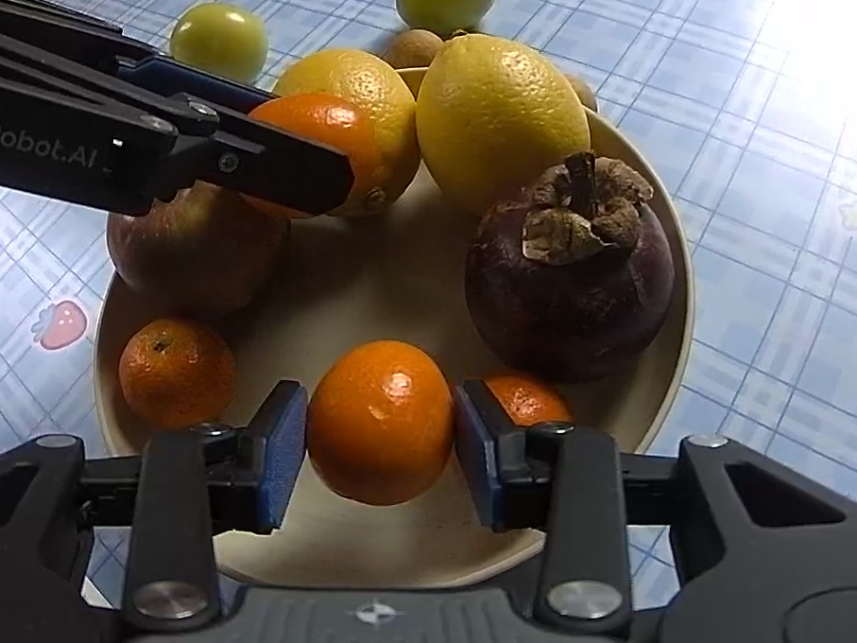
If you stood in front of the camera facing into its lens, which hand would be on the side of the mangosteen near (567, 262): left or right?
Left
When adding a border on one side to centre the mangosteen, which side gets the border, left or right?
Right
